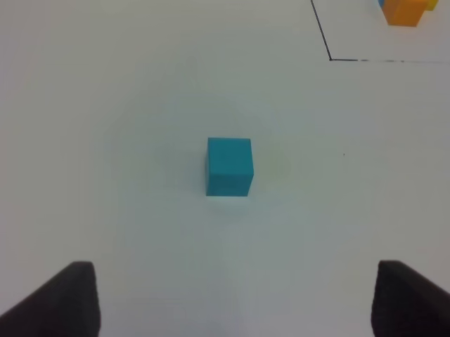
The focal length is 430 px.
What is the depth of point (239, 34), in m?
0.529
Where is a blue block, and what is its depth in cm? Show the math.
Position in the image: (228, 154)
Edges: (228, 196), (230, 138)
Span in the image = sqrt((230 - 228)**2 + (196 - 138)**2) = 58 px
True span ~ 5.3 cm
Distance = focal length * true span / span in the image = 430 * 5.3 / 58 = 39.3 cm
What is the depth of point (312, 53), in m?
0.523
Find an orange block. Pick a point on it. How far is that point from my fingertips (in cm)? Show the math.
Where the fingertips would meet: at (240, 274), depth ~ 12.4 cm
Orange block: at (401, 12), depth ~ 55.5 cm
Forward = object depth - fingertip depth = 55.5 - 12.4 = 43.1 cm
Right of the fingertips ~ 21.9 cm
Down from the fingertips ~ -23.5 cm
Total distance = sqrt(forward**2 + right**2 + down**2) = sqrt(43.1**2 + 21.9**2 + (-23.5)**2) = 53.8 cm
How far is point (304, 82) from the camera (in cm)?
49.4
